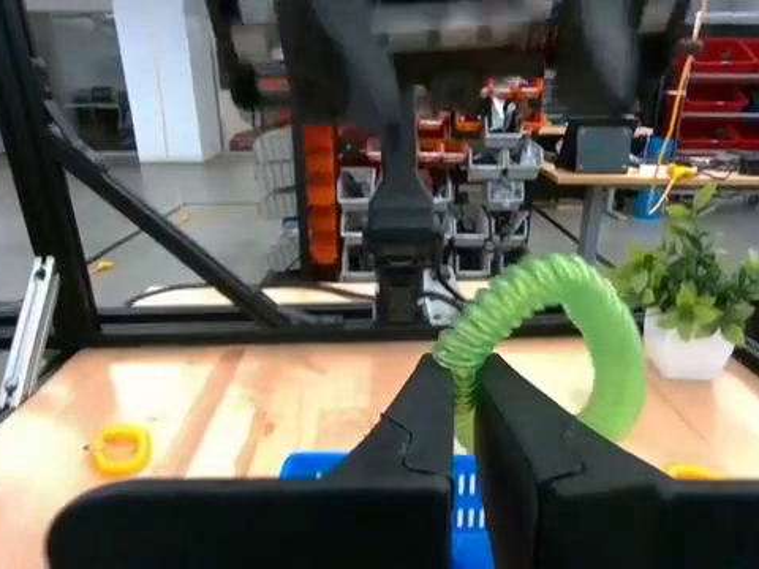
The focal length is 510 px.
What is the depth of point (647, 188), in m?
2.11
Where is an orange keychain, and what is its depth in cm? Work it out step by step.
Position in the image: (124, 435)
Edge pixels: (89, 451), (149, 451)
Apparent size = 149 - 89 = 60 px
Actual size ~ 4.6 cm
Depth = focal length * actual size / apparent size = 510 * 4.6 / 60 = 39.1 cm
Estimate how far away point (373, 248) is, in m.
0.56
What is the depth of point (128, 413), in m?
0.45
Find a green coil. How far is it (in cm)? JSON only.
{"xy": [549, 282], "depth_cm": 8.6}
